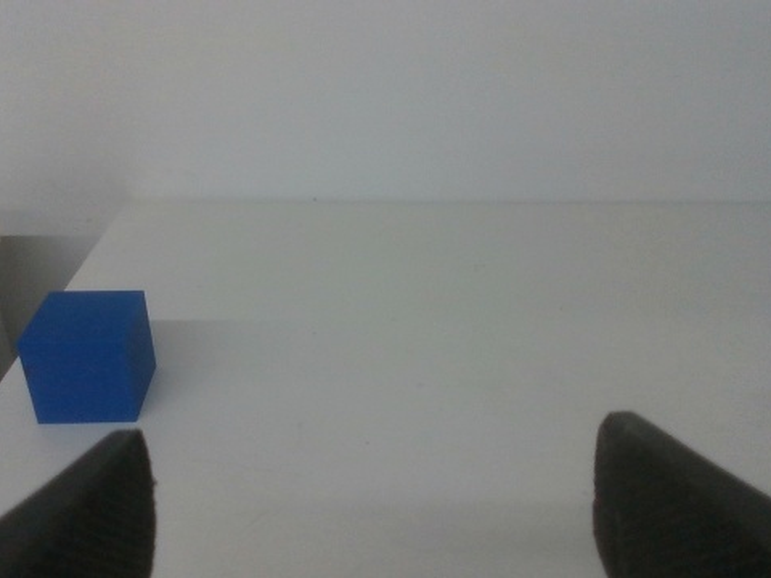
Q: If the camera panned right, would the blue cube @ 87,337's distance from the centre of the view grow? Format: JSON
A: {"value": "yes"}
Q: If one arm comes in from the left edge of the photo and another from the right, which arm is nearer to the blue cube @ 87,337, left or right? Format: JSON
A: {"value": "left"}
